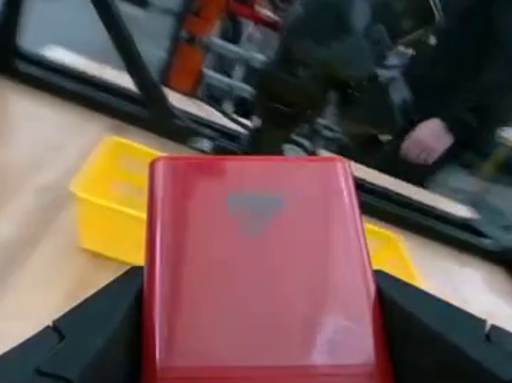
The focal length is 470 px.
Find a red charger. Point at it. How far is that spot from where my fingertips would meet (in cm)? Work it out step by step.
Where the fingertips would meet: pixel (252, 284), depth ≈ 10.9 cm
Red charger: pixel (266, 363), depth ≈ 7.9 cm
Ahead = object depth - fingertip depth = 7.9 - 10.9 = -3.0 cm
Right of the fingertips ≈ 0.0 cm
Down from the fingertips ≈ 0.8 cm
Distance = sqrt(ahead^2 + right^2 + down^2) = sqrt((-3.0)^2 + 0.0^2 + 0.8^2) = 3.1 cm
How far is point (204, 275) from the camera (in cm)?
8.6
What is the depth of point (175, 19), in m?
2.443
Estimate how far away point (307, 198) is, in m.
0.094
